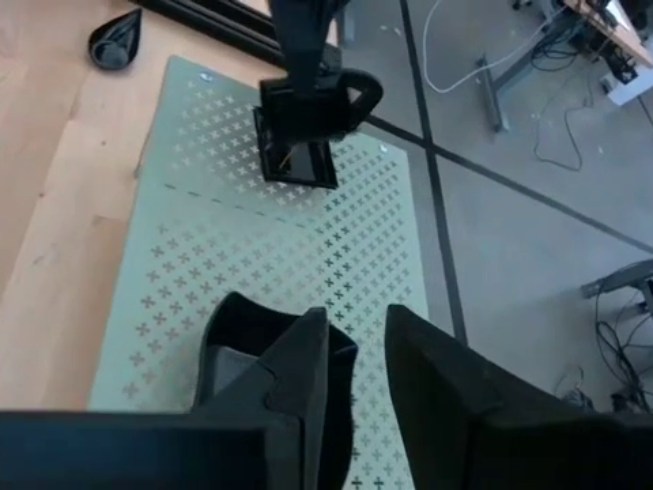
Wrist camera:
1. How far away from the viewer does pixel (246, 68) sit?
About 59.6 centimetres.
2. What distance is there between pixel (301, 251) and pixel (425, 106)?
About 236.8 centimetres.
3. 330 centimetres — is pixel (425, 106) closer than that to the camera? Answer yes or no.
Yes.
